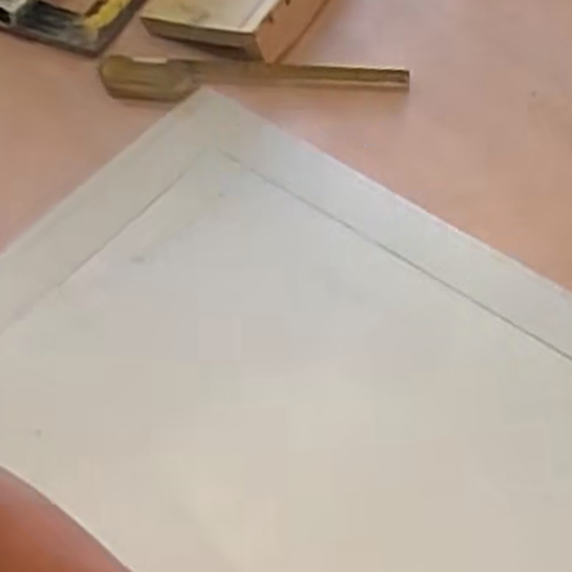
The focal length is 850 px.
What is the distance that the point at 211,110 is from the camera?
0.793 m

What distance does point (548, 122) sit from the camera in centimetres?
71.4

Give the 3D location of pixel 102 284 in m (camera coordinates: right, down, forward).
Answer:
(-0.143, 0.001, 0.717)

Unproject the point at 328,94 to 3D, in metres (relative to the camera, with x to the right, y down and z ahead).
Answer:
(0.042, -0.176, 0.800)

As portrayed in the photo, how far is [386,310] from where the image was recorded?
681mm

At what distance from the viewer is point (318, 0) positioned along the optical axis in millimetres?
839

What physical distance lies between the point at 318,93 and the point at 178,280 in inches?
8.84

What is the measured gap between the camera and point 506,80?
75.1cm

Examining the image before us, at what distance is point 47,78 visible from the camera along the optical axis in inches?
35.04

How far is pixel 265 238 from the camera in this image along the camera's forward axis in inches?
28.59

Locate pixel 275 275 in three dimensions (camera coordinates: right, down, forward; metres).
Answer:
(-0.006, -0.008, 0.712)

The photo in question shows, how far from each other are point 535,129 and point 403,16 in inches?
7.50

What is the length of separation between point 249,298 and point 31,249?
17.5cm

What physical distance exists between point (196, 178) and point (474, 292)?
0.260 metres

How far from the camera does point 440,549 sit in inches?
22.04

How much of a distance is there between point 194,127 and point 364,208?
177 millimetres

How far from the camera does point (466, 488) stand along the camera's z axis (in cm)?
58.4
